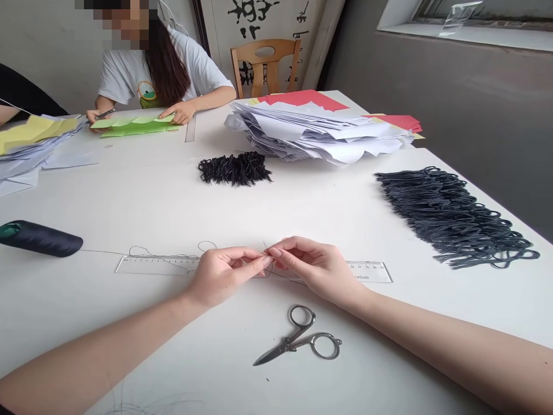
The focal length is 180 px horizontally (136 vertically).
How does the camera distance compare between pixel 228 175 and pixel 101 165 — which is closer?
pixel 228 175

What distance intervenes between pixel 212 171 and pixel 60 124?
838 mm

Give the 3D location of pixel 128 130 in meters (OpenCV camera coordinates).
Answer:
(-0.581, -0.403, 0.610)

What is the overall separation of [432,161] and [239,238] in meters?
0.49

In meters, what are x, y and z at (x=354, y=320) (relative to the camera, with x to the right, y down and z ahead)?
(0.090, 0.182, 0.249)

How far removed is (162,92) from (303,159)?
2.552ft

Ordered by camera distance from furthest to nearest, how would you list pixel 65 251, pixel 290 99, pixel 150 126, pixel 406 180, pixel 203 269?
pixel 290 99 → pixel 150 126 → pixel 406 180 → pixel 65 251 → pixel 203 269

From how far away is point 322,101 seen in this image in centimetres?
72.6

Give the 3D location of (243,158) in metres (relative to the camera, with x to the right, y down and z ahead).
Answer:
(-0.081, -0.153, 0.426)

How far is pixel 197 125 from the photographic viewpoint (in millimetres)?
643

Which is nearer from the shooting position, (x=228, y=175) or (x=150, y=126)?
(x=228, y=175)

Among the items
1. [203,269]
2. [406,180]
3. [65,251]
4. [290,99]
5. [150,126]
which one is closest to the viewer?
[203,269]

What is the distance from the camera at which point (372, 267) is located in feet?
1.00

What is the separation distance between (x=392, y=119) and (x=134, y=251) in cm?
85.2

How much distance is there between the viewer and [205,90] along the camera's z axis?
0.76 metres

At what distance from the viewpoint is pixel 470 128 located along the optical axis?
1241 millimetres

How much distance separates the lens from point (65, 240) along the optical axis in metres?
0.24

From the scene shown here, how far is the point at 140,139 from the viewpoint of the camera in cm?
56.9

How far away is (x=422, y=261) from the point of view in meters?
0.33

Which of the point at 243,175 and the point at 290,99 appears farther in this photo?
the point at 290,99

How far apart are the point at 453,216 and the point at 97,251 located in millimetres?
624

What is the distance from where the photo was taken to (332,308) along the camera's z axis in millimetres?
255

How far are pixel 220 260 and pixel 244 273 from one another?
0.04m
